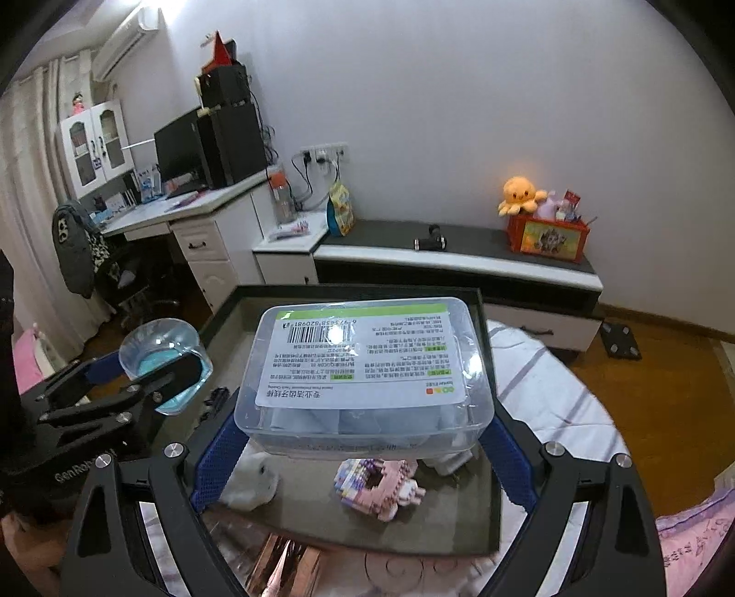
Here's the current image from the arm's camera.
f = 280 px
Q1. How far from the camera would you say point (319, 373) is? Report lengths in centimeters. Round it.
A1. 9 centimeters

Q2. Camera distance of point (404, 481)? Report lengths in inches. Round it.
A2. 7 inches

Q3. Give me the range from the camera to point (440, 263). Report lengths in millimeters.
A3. 977 millimeters

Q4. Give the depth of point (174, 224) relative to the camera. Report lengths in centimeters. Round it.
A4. 100 centimeters

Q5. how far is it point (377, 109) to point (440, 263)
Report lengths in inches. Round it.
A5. 29 inches

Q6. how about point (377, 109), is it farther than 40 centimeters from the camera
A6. Yes

